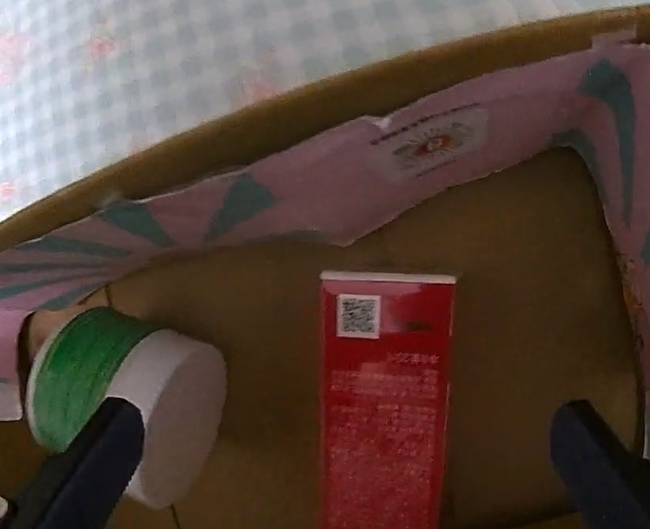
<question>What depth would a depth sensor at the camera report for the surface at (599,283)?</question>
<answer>Around 15.5 cm</answer>
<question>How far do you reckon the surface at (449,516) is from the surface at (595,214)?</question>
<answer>Around 12.9 cm</answer>
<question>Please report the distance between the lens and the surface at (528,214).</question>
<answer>Around 16.2 cm</answer>
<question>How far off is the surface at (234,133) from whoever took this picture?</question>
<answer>Around 9.4 cm</answer>
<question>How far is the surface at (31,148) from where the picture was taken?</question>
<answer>Around 23.3 cm</answer>
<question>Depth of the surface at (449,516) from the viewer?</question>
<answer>Around 16.9 cm</answer>
